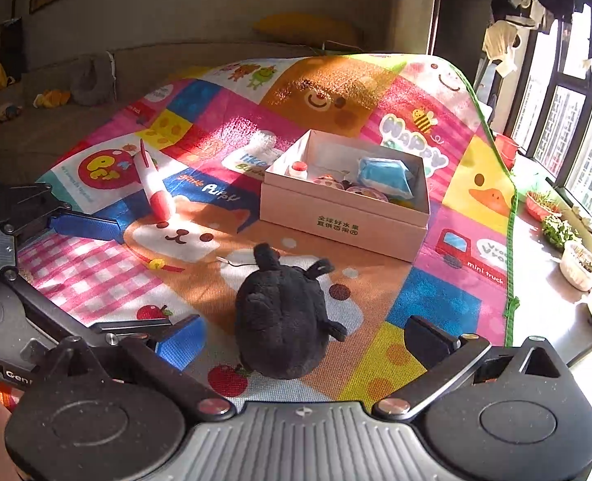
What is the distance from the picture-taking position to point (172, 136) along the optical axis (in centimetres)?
56.9

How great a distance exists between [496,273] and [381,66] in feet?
1.44

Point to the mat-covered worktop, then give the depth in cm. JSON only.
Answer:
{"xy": [95, 292], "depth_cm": 25.2}

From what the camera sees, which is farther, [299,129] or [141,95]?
[141,95]

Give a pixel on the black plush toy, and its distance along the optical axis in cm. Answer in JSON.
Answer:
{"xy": [283, 317], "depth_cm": 18.3}

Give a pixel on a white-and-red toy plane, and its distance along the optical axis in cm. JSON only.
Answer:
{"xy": [154, 184], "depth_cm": 37.2}

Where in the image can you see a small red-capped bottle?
[298, 170]

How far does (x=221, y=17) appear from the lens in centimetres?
107.8

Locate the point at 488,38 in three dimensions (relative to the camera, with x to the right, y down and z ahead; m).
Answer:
(0.883, -0.943, 0.974)

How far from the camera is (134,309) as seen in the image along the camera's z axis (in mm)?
250

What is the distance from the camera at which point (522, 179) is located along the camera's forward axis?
1887 millimetres

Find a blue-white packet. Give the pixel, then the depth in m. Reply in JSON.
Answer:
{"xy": [385, 175], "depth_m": 0.389}

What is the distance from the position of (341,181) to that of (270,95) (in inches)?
9.10

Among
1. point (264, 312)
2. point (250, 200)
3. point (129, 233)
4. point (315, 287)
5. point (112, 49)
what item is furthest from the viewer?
point (112, 49)

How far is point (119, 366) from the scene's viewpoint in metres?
0.08

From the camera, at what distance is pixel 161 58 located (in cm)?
114.3

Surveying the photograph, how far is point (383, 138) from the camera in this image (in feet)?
1.74

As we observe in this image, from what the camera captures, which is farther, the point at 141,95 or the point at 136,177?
the point at 141,95

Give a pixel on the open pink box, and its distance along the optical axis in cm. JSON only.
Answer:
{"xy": [340, 218], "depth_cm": 34.9}

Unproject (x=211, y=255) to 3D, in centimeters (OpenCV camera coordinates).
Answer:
(-9.3, 1.7, 32.9)

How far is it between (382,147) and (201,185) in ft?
0.97

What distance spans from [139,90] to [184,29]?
36.9 cm

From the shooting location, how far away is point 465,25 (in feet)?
2.47
